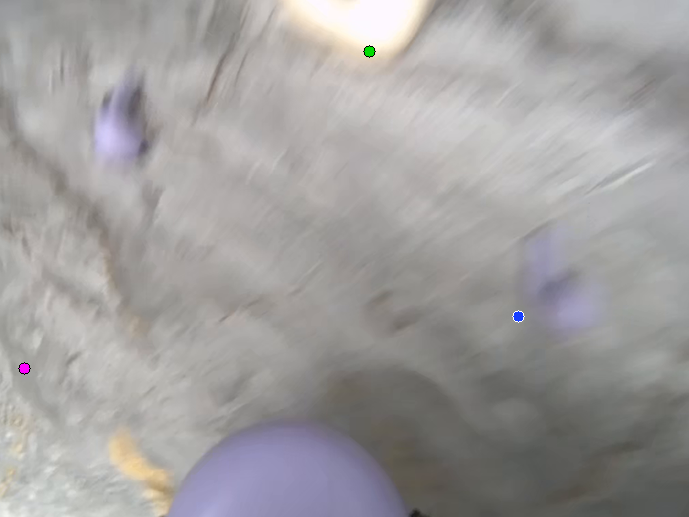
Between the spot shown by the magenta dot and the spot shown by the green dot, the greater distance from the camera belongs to the spot shown by the green dot.
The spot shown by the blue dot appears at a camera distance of 6.4 inches.
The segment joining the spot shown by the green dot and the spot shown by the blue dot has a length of 4.0 inches.
